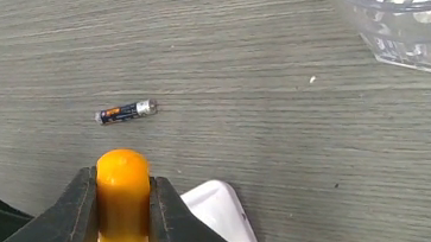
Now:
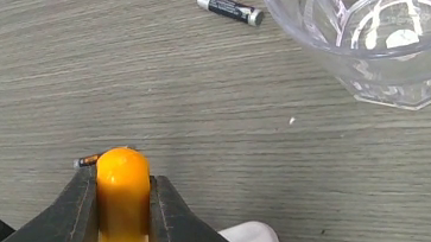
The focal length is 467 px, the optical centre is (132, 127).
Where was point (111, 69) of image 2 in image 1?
[134, 25]
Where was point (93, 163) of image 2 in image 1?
[114, 115]
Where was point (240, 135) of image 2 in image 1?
[260, 93]
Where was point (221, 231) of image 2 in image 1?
[238, 183]
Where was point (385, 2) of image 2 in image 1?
out of view
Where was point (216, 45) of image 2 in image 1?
[241, 4]
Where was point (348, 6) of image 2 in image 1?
out of view
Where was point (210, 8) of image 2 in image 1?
out of view
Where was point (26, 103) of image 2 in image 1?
[48, 57]
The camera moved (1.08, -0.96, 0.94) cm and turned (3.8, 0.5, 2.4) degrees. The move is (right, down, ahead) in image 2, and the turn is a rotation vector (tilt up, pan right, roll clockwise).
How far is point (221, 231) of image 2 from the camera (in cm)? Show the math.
Match in image 1: (238, 183)
Lens distortion: small
Without the rotation = (238, 183) rotated by (-3.8, -0.5, -2.4) degrees = (238, 210)
Parallax in y = 210 − 231 = -21 px
Pixels from centre = 210 − 127 = 83 px
Depth = (focal length × move down − pixels from centre × move ahead) / parallax = (467 × (-0.96) − 83 × 0.94) / (-21) = (-448.32 − 78.02) / (-21) = -526.34 / (-21) = 25.1 cm
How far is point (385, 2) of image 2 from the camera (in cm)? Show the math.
Match in image 1: out of view, so can't triangulate
Depth by eye ≈ 22.4 cm
